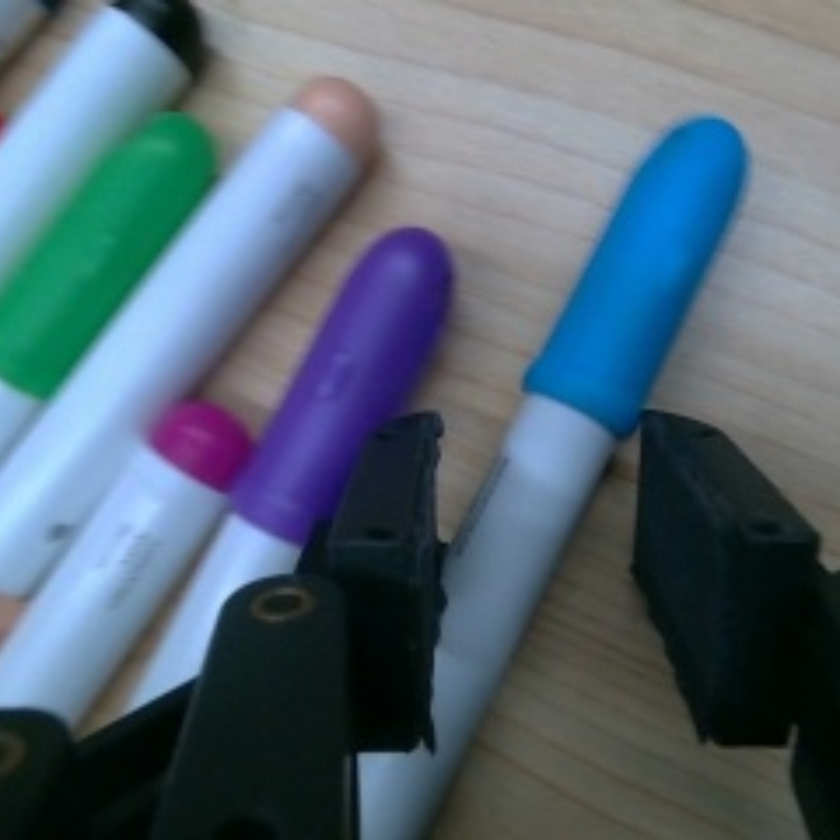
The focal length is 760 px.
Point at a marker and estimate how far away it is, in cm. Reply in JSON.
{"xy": [593, 376], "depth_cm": 10.6}
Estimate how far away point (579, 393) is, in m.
0.106
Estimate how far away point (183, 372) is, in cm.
11.1
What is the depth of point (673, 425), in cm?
9.8
